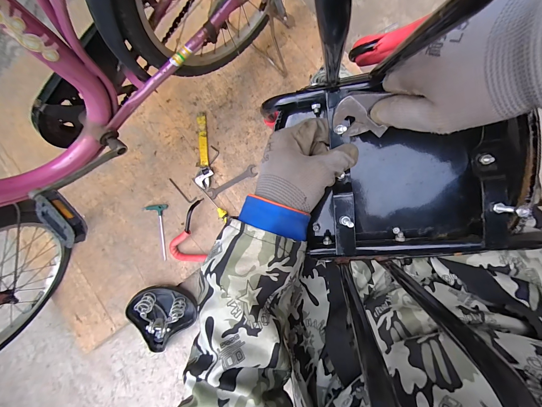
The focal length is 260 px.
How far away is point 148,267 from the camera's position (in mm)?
872

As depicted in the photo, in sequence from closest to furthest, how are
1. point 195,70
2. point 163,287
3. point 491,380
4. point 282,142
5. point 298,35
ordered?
1. point 491,380
2. point 282,142
3. point 195,70
4. point 298,35
5. point 163,287

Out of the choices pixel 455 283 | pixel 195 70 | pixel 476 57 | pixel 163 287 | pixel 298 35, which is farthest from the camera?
pixel 163 287

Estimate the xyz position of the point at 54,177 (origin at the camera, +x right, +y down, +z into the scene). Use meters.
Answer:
(-0.487, -0.058, 0.576)

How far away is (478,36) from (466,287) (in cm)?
26.6

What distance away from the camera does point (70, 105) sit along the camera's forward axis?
52.3 centimetres

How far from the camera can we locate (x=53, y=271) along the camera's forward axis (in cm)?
90.1

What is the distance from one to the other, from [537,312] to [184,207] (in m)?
0.814

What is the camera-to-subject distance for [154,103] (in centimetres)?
85.1

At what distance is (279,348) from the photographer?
238mm

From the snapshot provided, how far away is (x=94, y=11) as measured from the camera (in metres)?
0.387

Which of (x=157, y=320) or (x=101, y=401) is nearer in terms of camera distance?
(x=157, y=320)

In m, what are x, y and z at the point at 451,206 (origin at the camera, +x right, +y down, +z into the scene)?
(0.210, 0.003, 0.296)

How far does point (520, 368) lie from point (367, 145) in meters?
0.228

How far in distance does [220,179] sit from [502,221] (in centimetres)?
69.6

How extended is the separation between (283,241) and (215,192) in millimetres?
625

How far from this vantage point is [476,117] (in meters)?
0.174

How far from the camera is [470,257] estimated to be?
303 mm

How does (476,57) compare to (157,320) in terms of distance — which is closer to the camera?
(476,57)

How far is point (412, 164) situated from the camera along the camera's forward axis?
0.293 m

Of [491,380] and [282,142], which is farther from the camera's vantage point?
[282,142]

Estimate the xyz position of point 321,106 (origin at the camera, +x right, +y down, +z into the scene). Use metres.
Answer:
(0.055, -0.107, 0.282)

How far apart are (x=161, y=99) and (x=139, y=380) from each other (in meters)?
0.971
